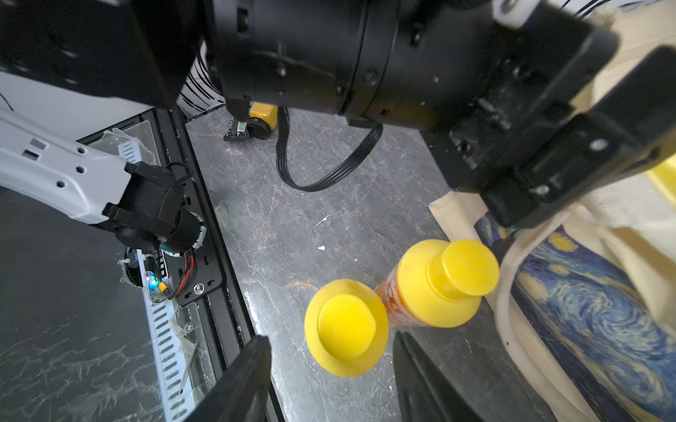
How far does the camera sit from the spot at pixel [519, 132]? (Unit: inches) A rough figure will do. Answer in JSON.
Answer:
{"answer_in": 3}
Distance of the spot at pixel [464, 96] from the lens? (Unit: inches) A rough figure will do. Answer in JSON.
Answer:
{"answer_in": 4}
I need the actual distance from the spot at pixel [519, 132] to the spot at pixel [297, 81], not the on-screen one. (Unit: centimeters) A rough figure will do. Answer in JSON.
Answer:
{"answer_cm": 8}
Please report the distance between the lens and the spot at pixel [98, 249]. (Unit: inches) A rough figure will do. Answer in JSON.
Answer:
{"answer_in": 15}
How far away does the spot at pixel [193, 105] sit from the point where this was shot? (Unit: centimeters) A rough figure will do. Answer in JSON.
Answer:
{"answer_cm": 55}
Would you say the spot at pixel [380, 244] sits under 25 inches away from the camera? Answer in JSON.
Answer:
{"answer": true}
